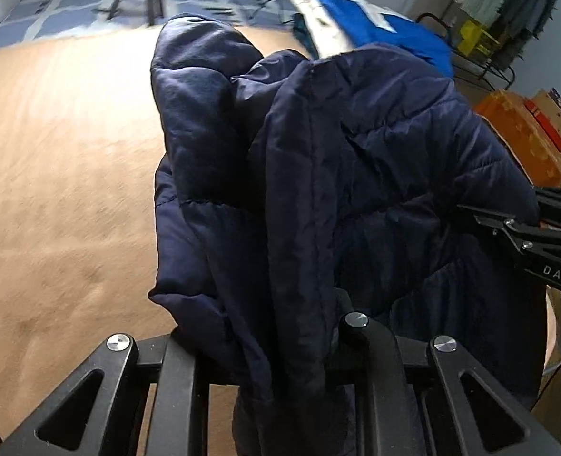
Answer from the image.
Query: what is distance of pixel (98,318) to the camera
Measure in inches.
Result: About 7.3 in from the camera.
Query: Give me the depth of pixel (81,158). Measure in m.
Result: 0.237 m from the camera.
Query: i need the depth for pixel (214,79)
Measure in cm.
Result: Pixel (214,79) sits about 9.8 cm away.
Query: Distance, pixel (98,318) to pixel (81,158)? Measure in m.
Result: Around 0.160 m.
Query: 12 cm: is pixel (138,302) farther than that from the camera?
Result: yep
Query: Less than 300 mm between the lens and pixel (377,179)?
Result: yep
